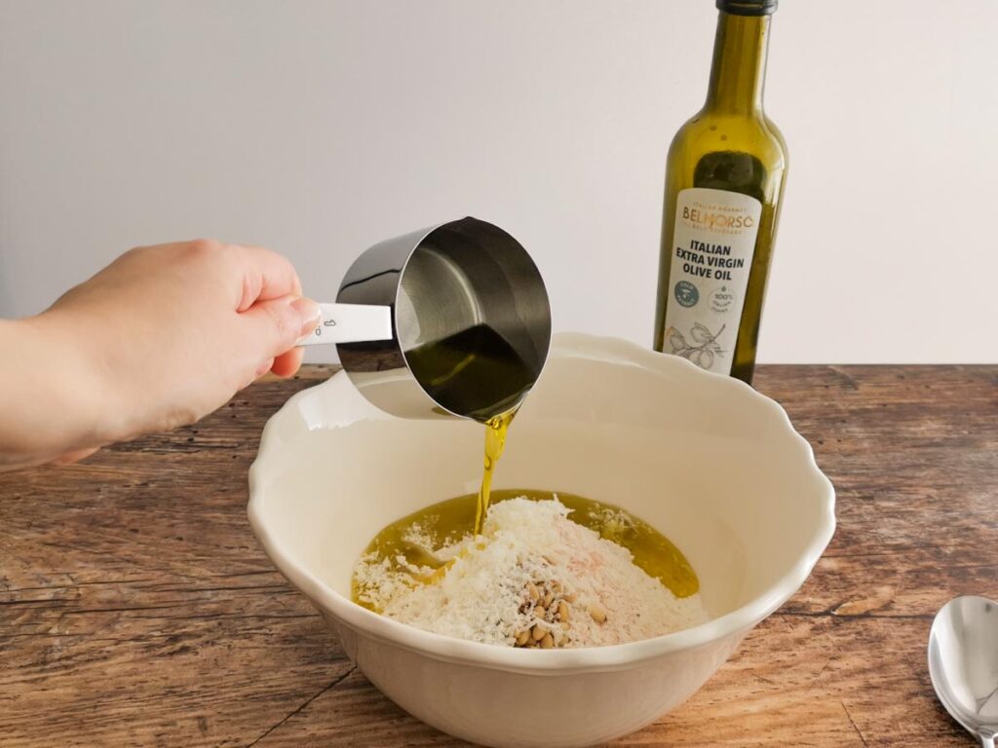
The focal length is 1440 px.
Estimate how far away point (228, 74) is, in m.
0.96
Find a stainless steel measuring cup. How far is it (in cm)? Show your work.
Pixel: (442, 323)
Edges: (300, 341), (550, 312)
Size in the image = √((550 − 300)² + (341 − 312)²) = 252 px
True size ≈ 11.2 cm
Depth = focal length × true size ÷ size in the image = 1440 × 11.2 ÷ 252 = 64.0 cm
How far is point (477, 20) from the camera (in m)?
0.94
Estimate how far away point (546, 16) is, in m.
0.94
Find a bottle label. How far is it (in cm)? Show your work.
Pixel: (709, 276)
Edges: (699, 365), (720, 190)
Size in the image = √((720 − 699)² + (365 − 190)²) = 176 px
True size ≈ 8.9 cm
Depth = focal length × true size ÷ size in the image = 1440 × 8.9 ÷ 176 = 72.8 cm
